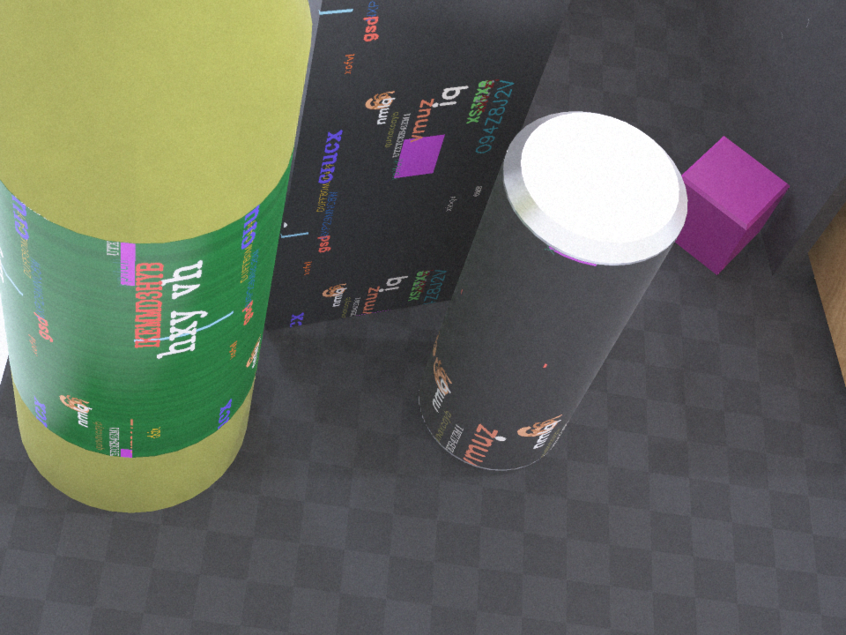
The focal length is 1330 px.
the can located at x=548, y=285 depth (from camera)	14.5 inches
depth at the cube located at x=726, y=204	20.0 inches
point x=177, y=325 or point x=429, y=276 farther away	Point x=429, y=276
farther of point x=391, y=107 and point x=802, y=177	Point x=802, y=177
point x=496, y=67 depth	15.3 inches
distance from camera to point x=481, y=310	15.6 inches
